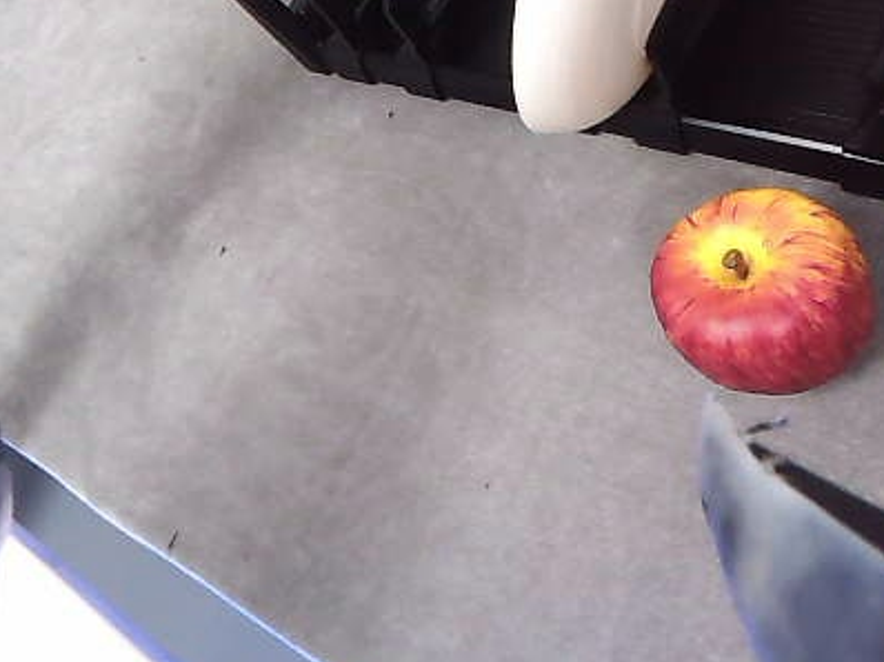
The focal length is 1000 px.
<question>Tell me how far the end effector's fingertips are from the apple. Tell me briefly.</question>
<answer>24.5 centimetres.</answer>
